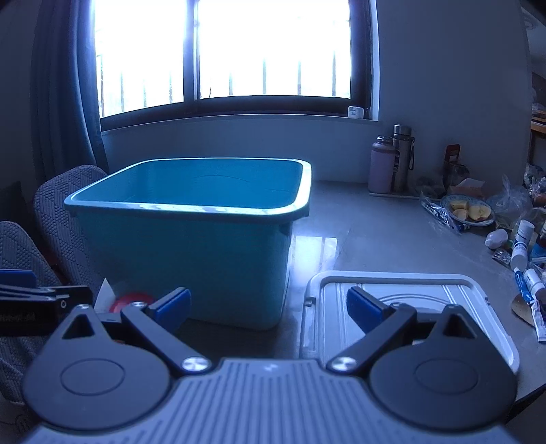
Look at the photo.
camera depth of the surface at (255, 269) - 9.7 inches
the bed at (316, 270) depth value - bed not visible
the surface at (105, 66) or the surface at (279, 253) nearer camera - the surface at (279, 253)
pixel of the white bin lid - (440, 293)
